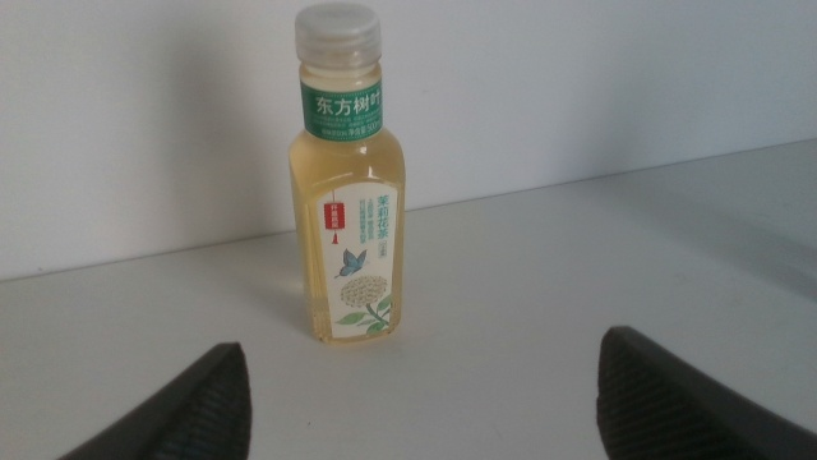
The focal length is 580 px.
Is the gripper's aim off the yellow bottle at (349, 191) by no more than 1.8 cm?
(A) No
(B) Yes
(A)
In the approach direction, what's the distance between the fingertips and the yellow bottle at (349, 191)?
(A) 39.3 cm
(B) 8.1 cm
(C) 17.9 cm
(D) 3.7 cm
(C)
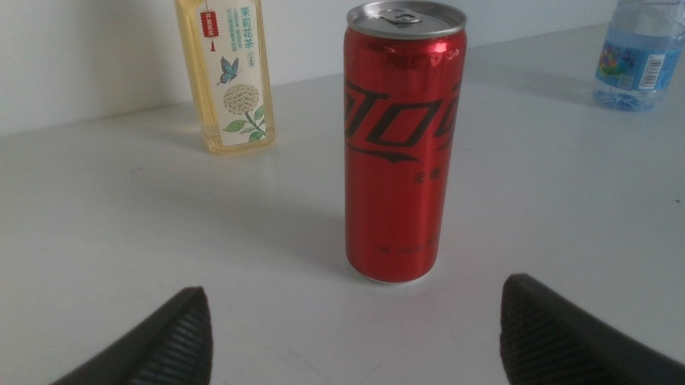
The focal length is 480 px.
Is the gripper's aim off the can at (404, 144) by no more than 4 cm?
(A) No
(B) Yes
(B)
In the approach direction, what's the distance between the fingertips and the can at (404, 144)?
(A) 12.0 cm
(B) 6.1 cm
(A)
